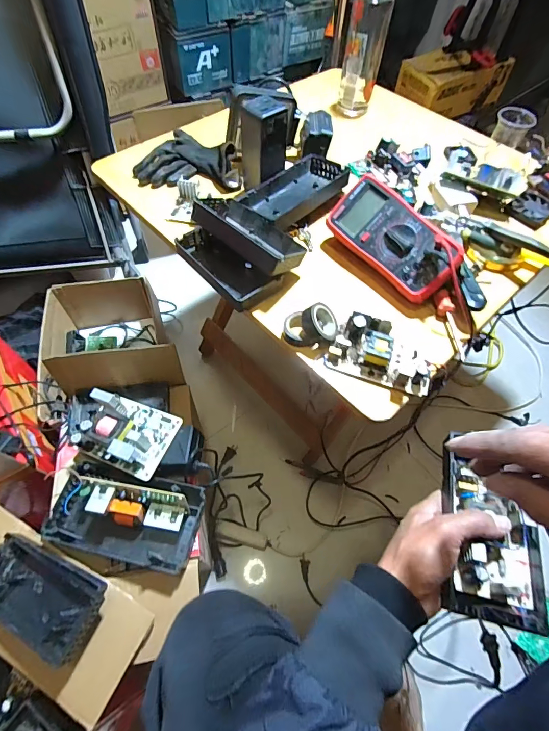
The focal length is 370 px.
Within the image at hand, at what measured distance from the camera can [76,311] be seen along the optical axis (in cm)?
104.0

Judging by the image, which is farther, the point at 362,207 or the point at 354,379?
the point at 362,207

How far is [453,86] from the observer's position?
1334 millimetres

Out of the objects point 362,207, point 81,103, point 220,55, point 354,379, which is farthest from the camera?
point 220,55

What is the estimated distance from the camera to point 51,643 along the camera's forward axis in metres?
0.468

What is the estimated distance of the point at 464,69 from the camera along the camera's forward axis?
1324 millimetres

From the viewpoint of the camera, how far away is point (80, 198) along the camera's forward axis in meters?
0.856

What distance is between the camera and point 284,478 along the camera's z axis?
35.94 inches

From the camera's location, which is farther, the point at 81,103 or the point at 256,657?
the point at 81,103

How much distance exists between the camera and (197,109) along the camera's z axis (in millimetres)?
1212

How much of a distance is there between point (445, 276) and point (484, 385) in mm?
743

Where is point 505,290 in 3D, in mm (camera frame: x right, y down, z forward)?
(328, -106, 519)

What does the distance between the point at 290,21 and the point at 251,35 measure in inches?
6.06

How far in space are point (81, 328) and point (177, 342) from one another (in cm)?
28.2

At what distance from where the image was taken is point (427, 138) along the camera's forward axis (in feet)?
2.361

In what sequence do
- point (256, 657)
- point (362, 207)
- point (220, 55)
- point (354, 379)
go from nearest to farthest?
point (256, 657), point (354, 379), point (362, 207), point (220, 55)

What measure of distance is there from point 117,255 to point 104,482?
2.032ft

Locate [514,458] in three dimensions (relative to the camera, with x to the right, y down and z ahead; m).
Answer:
(0.144, 0.056, 0.220)

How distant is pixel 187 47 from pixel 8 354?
1.023 metres

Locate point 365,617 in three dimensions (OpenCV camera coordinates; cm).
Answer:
(7.6, 20.9, 30.4)

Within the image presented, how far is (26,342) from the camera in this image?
3.304ft

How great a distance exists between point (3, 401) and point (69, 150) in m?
0.541

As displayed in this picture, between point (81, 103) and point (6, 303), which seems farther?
point (6, 303)
